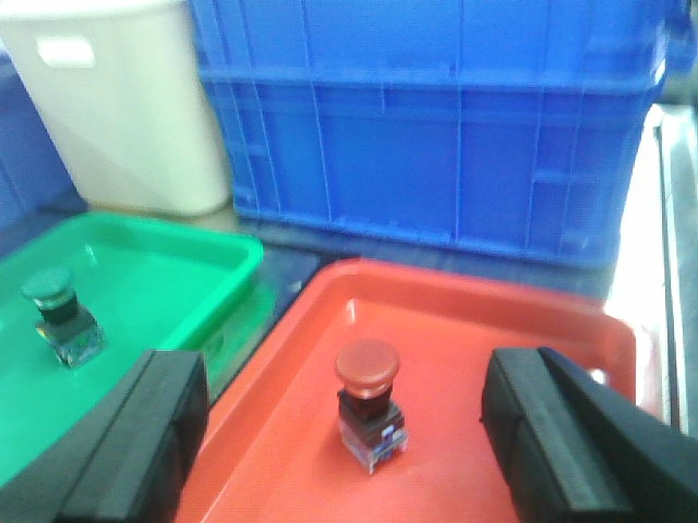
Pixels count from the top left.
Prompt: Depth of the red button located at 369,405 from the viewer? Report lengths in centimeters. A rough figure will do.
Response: 31cm.

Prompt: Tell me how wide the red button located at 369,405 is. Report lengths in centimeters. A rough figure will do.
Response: 4cm.

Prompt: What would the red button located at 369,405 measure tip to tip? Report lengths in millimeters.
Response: 78mm.

